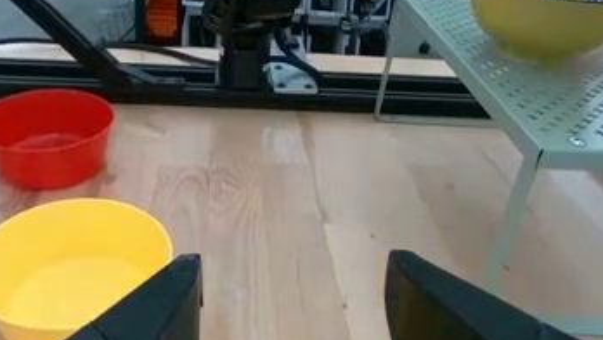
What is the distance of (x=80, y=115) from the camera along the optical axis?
1.678ft

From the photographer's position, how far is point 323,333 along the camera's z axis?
0.36 metres

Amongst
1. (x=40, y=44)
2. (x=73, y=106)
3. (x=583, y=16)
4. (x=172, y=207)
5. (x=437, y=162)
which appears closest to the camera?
(x=583, y=16)

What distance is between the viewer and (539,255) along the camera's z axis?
18.05 inches

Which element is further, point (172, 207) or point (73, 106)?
point (73, 106)

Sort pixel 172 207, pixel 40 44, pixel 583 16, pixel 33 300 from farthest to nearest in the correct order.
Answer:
pixel 40 44
pixel 172 207
pixel 583 16
pixel 33 300

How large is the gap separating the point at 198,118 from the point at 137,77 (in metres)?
0.08

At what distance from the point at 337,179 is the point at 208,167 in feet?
0.39

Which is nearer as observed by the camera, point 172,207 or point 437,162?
point 172,207

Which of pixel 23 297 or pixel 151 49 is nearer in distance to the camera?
pixel 23 297

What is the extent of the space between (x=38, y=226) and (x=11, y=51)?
1.316 feet

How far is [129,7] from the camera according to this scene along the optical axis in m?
2.58

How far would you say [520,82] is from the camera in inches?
15.37

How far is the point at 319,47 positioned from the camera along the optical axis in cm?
225.8

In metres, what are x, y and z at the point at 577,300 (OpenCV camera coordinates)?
(0.193, 0.092, 0.418)

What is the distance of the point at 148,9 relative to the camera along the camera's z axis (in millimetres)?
2501

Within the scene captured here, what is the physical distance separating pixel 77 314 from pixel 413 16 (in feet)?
1.26

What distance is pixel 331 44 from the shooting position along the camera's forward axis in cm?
225.8

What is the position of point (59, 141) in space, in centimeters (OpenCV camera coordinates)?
(-23.1, -2.8, 51.2)

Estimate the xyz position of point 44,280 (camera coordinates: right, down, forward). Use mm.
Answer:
(-175, 75, 360)

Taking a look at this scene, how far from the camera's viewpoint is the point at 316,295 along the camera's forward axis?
1.280 feet

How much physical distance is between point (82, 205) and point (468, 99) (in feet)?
1.52

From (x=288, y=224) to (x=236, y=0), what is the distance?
0.800ft
